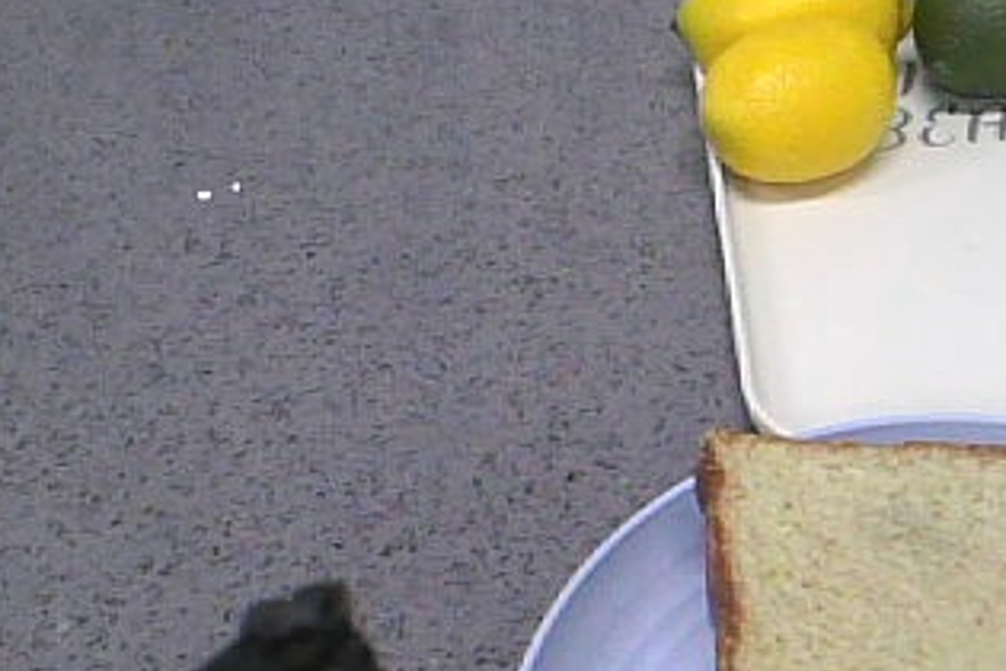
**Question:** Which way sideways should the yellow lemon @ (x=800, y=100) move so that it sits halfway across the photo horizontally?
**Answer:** left

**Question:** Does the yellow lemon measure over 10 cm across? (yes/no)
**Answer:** no

